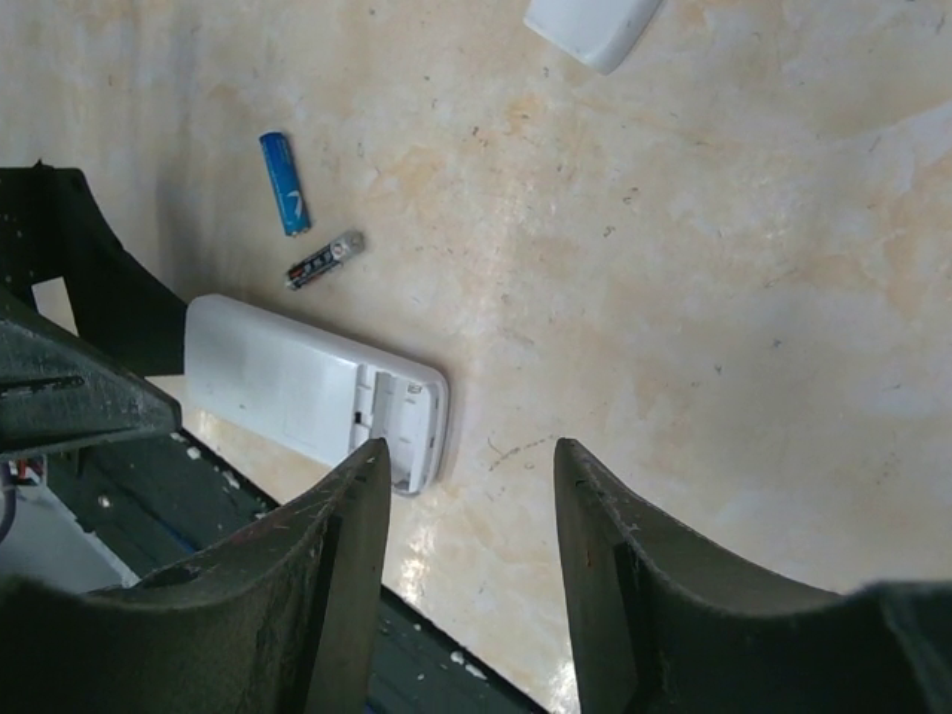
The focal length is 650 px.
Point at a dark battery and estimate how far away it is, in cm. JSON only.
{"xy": [347, 246], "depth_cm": 25.5}
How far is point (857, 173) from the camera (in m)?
0.167
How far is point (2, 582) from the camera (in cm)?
3.3
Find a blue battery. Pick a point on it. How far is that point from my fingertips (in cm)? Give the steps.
Where the fingertips would meet: pixel (472, 450), depth: about 14.9 cm
Blue battery: pixel (277, 149), depth: about 26.7 cm
Ahead = object depth - fingertip depth = 26.7 - 14.9 = 11.8 cm
Right of the fingertips: about -8.5 cm
Down from the fingertips: about -10.9 cm
Total distance = sqrt(ahead^2 + right^2 + down^2) = sqrt(11.8^2 + (-8.5)^2 + (-10.9)^2) = 18.2 cm
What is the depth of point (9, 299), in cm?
22.1
